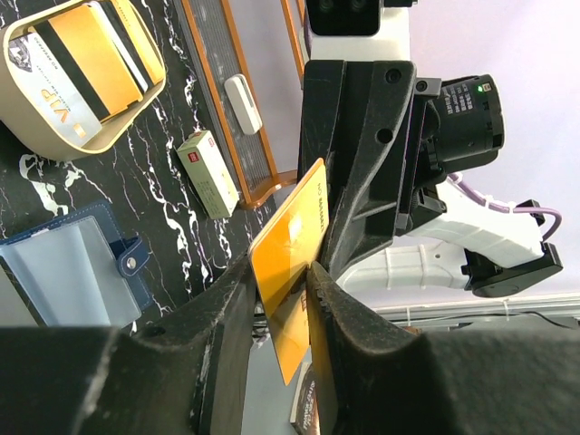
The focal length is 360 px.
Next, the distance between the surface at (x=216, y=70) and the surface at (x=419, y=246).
About 435 millimeters.
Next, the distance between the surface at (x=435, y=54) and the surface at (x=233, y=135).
About 422 millimeters.
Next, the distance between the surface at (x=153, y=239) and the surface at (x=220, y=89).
About 326 millimeters.
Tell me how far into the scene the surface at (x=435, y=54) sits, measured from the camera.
About 680 millimeters.
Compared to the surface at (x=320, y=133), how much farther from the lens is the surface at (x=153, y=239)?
About 212 millimeters.
